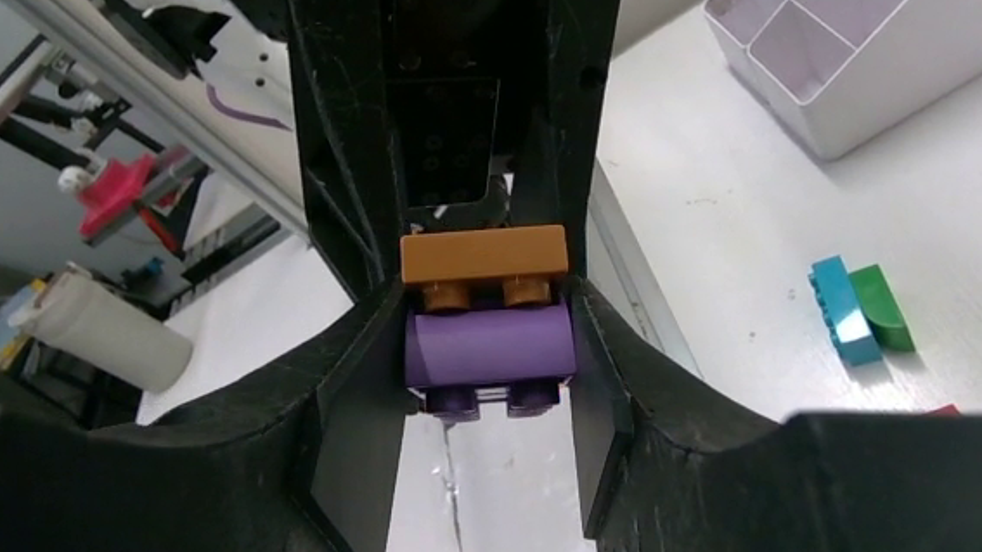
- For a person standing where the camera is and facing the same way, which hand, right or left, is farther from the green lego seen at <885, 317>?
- Left.
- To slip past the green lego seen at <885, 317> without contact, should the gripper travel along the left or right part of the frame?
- Left.
